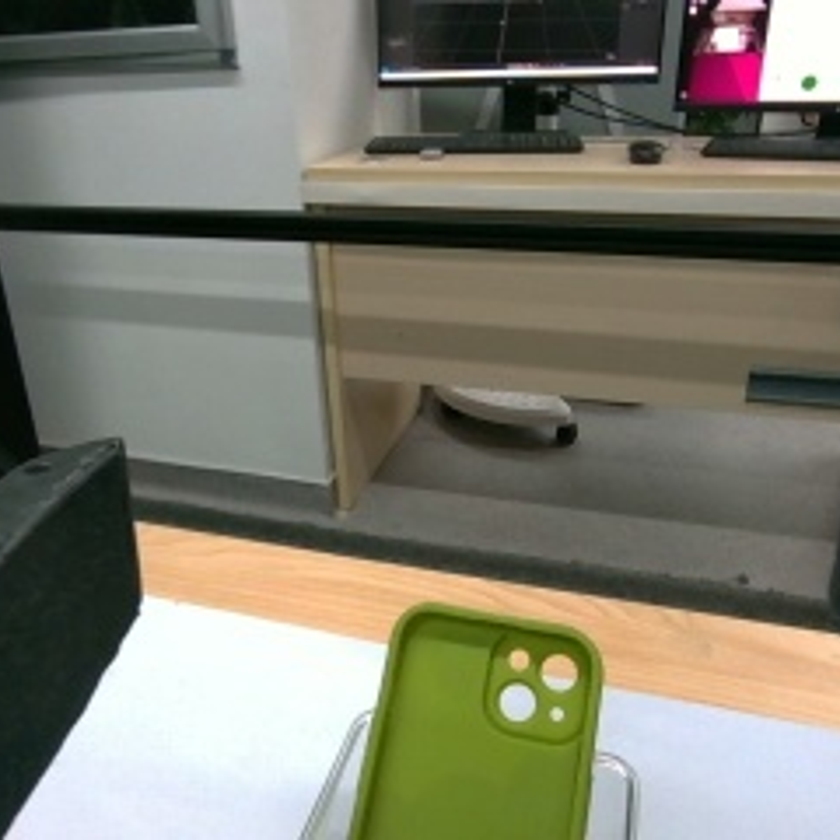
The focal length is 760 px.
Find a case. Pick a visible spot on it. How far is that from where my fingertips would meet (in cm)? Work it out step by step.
Where the fingertips would meet: pixel (474, 463), depth ≈ 11.2 cm
Case: pixel (481, 736), depth ≈ 26.5 cm
Forward = object depth - fingertip depth = 26.5 - 11.2 = 15.3 cm
Right of the fingertips ≈ 1.5 cm
Down from the fingertips ≈ 10.5 cm
Distance = √(forward² + right² + down²) = √(15.3² + 1.5² + 10.5²) = 18.6 cm
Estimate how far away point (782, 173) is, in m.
1.184
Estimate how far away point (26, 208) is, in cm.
126.1
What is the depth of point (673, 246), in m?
0.975
